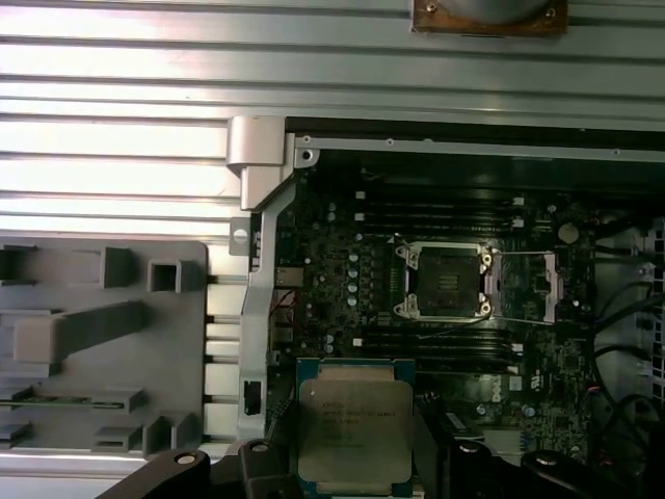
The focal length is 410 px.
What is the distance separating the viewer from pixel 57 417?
404 mm

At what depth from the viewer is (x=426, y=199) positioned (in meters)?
0.39

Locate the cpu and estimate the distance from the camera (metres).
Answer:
(353, 426), 0.153 metres

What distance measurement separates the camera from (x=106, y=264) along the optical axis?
372 mm

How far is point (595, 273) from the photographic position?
0.41 m

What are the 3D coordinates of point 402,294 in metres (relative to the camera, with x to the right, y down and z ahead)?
(0.068, 0.038, 0.393)

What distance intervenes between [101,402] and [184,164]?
0.24 meters

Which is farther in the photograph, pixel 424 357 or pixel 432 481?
pixel 424 357

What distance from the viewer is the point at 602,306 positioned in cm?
40.1

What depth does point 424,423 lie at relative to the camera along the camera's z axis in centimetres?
13.5

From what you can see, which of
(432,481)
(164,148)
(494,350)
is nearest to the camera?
(432,481)

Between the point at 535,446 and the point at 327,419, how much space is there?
1.084 feet

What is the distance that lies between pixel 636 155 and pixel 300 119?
0.20 meters

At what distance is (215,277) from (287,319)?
0.300 ft

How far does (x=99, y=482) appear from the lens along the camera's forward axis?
0.41 metres

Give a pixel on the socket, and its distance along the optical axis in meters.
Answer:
[447,279], 0.392 meters

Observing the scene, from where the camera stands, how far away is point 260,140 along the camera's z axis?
0.25 metres

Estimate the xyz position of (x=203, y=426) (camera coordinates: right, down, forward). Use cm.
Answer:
(-12.8, 17.1, 40.9)

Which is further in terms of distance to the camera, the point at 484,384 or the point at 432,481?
the point at 484,384
